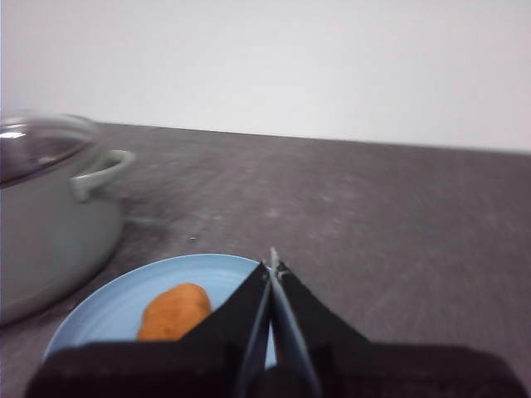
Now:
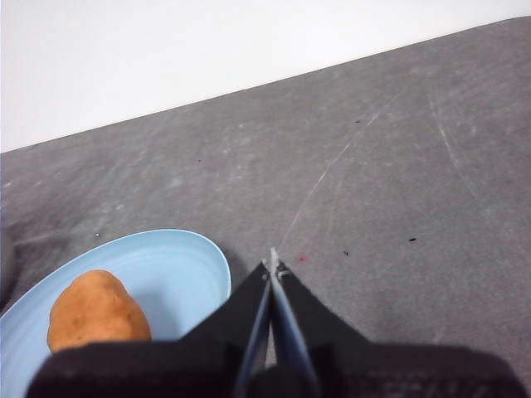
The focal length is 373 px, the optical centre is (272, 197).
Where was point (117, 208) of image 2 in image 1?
[215, 218]
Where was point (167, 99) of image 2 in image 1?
[284, 127]
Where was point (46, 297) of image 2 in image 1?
[138, 283]
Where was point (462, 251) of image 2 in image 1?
out of view
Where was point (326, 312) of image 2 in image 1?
on the gripper
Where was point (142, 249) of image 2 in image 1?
[230, 272]
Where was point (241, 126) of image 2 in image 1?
[347, 178]
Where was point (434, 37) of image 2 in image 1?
out of view
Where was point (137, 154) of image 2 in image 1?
[244, 171]
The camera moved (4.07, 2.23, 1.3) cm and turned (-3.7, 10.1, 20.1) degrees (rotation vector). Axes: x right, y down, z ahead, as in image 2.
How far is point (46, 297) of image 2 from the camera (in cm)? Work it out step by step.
Same point in image 1: (138, 283)
Lens distortion: small
Without the rotation = (138, 283) rotated by (3.7, -10.1, -20.1) degrees = (100, 319)
Parallax in x = 100 - 46 = 54 px
Pixels from centre = 100 - 272 = -172 px
Depth = (focal length * move right - pixels from centre * move ahead) / parallax = (373 * 4.07 - (-172) * 1.3) / 54 = (1518.11 - (-223.6)) / 54 = 1741.71 / 54 = 32.3 cm
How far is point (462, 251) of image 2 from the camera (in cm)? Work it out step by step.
Same point in image 1: out of view, so can't triangulate
Depth by eye ≈ 27.3 cm
